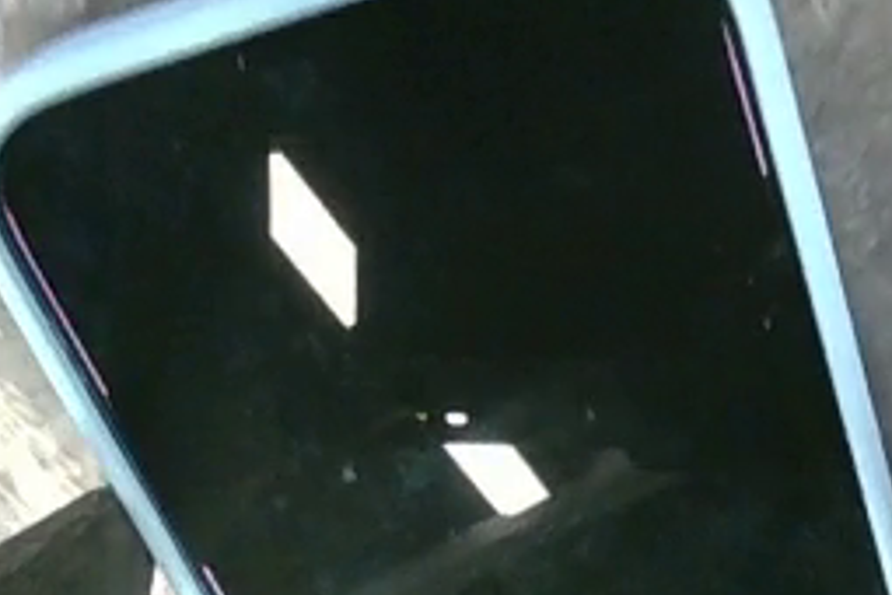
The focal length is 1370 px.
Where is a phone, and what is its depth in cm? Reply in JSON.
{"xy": [407, 246], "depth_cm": 12.8}
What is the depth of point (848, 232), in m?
0.136
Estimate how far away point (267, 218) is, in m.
0.127
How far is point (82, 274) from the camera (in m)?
0.132
